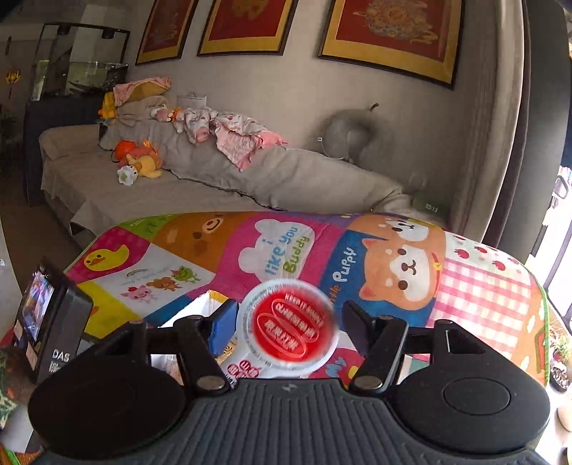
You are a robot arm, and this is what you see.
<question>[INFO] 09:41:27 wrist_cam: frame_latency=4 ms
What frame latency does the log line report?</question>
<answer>4 ms</answer>
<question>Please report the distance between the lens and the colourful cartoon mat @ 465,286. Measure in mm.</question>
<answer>384 mm</answer>
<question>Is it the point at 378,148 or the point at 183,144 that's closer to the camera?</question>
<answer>the point at 378,148</answer>
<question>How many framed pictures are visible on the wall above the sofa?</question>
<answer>Three</answer>
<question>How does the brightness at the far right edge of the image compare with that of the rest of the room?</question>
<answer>It is much brighter, nearly overexposed.</answer>
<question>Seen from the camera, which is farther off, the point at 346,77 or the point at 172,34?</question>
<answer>the point at 172,34</answer>
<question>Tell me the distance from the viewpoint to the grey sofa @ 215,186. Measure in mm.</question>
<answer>1293 mm</answer>
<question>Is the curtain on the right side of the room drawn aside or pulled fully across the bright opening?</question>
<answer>The curtain is drawn aside.</answer>
